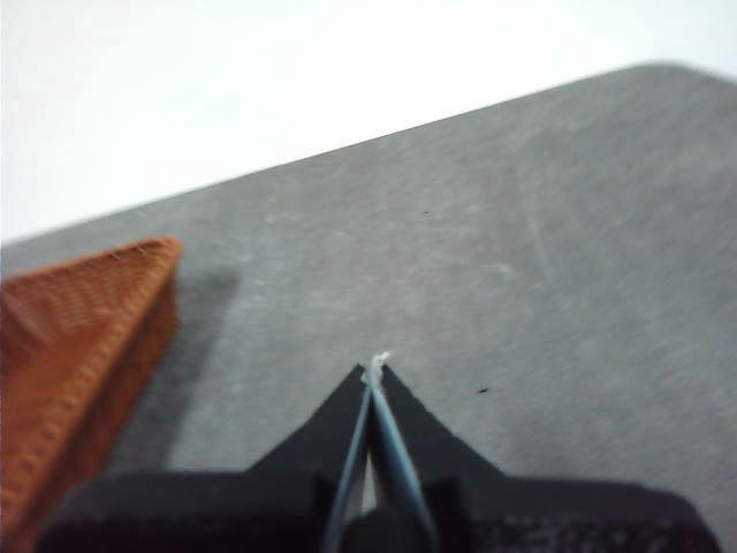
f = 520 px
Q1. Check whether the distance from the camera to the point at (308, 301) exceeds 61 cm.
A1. no

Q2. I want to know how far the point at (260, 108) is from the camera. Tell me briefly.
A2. 70.5 cm.

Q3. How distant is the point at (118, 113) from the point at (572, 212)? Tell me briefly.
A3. 59.7 cm or so.

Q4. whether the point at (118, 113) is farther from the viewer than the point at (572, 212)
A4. yes

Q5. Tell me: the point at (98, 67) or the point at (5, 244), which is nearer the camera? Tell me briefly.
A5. The point at (98, 67), it seems.

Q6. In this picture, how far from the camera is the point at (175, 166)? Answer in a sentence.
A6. The point at (175, 166) sits about 74.3 cm away.

